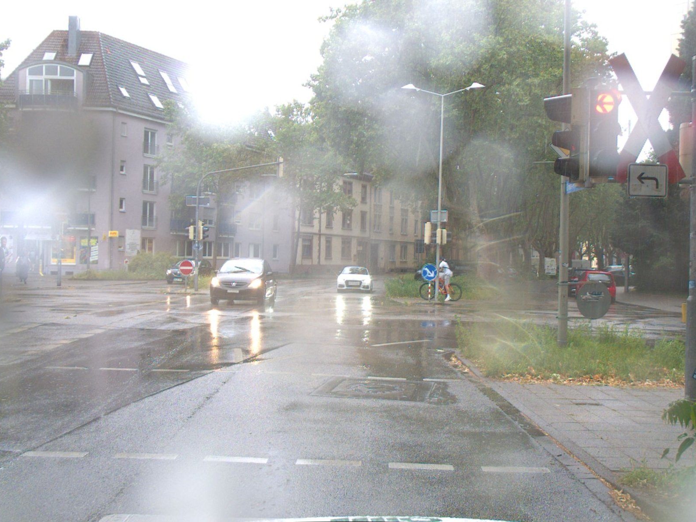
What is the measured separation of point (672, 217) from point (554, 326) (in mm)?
32766

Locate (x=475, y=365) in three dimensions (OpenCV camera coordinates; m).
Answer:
(1.84, 1.43, 10.11)

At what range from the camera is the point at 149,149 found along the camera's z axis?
56057 mm

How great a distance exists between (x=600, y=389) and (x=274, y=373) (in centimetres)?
408

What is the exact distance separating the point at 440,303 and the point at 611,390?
18700 mm

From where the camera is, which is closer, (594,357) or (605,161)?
(605,161)

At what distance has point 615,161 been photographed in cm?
680

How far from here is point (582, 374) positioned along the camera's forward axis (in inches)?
365

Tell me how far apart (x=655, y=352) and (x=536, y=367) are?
231 centimetres

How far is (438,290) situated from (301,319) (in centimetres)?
1439

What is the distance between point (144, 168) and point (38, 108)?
28.1 ft

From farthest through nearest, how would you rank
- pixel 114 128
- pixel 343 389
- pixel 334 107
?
pixel 114 128 > pixel 334 107 > pixel 343 389

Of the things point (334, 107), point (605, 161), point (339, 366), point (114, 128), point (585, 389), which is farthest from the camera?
point (114, 128)

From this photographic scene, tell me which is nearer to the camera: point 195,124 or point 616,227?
point 616,227

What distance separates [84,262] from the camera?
52.7 meters

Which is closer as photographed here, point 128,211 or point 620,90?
point 620,90

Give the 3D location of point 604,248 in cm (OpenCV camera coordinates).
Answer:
(263, -12, 719)

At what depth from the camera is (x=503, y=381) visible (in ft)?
29.6

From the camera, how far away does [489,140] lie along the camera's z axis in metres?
34.8

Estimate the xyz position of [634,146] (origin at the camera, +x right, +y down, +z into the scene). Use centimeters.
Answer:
(285, -109, 698)

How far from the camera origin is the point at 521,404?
7487 millimetres

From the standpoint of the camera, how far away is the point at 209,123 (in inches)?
2039

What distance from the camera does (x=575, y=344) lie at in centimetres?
1134
